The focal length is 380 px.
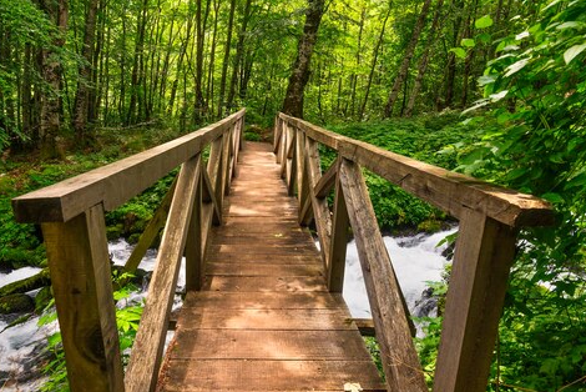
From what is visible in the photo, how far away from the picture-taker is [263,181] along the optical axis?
7523 millimetres

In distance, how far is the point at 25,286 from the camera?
6453 millimetres

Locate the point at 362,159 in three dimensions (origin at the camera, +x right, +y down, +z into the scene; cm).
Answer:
(44, -24, 249)

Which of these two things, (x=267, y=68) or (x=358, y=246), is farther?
(x=267, y=68)

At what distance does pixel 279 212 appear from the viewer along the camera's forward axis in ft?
18.4

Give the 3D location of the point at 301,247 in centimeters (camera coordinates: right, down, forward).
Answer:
(9, 59, 438)

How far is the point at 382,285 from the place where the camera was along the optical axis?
2.18 meters

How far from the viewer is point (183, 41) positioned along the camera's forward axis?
23186mm

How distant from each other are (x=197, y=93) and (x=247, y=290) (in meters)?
12.1

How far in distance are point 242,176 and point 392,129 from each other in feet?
21.7

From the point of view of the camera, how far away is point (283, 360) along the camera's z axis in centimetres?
243

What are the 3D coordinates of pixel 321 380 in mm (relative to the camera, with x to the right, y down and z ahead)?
(163, 1086, 2264)

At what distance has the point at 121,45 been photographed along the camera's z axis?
51.1ft

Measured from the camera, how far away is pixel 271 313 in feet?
9.78

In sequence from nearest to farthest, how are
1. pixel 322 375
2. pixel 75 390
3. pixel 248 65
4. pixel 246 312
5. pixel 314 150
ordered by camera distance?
pixel 75 390 → pixel 322 375 → pixel 246 312 → pixel 314 150 → pixel 248 65

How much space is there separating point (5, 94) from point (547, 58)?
986 centimetres

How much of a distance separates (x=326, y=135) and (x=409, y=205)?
651cm

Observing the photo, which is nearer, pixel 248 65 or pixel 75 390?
pixel 75 390

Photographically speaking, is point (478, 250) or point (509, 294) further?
point (509, 294)

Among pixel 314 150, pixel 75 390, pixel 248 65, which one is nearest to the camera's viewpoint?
pixel 75 390

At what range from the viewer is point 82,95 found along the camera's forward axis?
36.7 ft

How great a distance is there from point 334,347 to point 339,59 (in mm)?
26518

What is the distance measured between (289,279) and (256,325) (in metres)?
0.86
